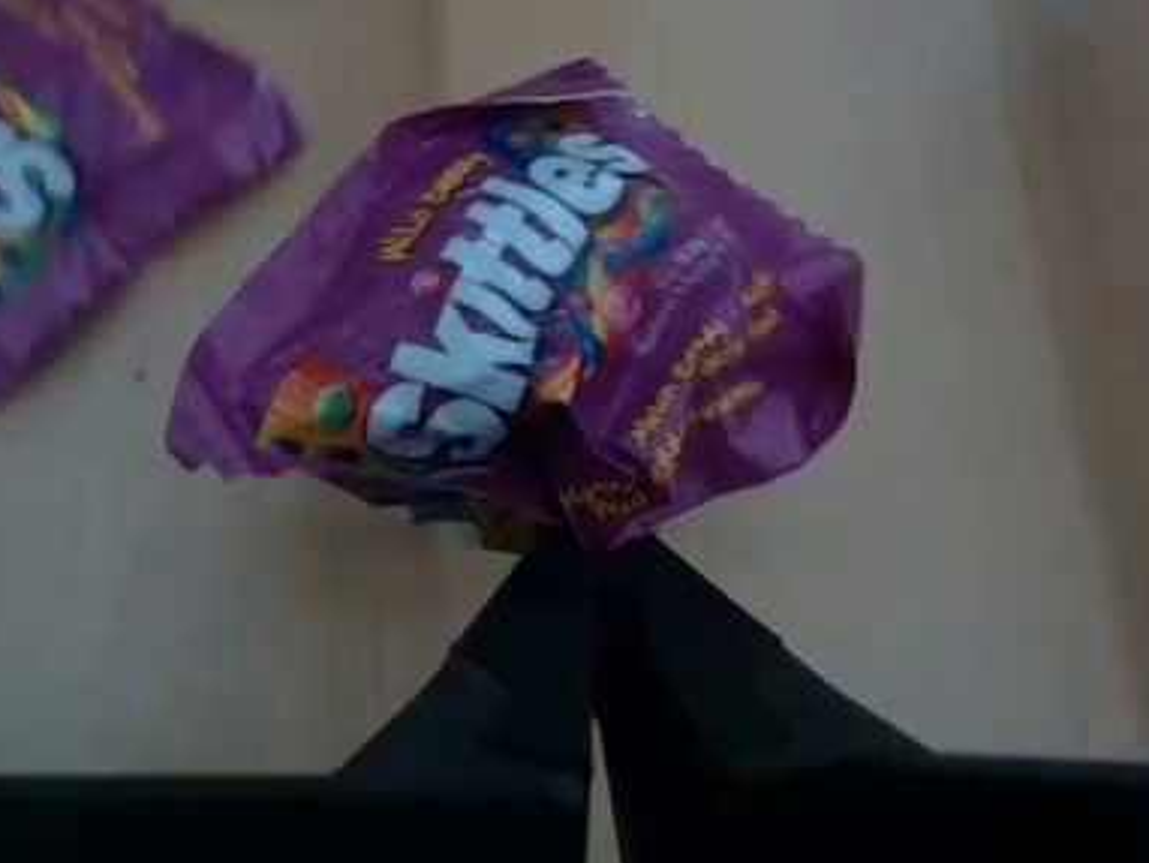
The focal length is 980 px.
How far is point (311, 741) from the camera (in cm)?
12.6
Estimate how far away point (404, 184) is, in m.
0.105
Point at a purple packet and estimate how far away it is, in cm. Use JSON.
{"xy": [524, 320], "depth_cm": 9.5}
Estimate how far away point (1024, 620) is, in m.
0.151
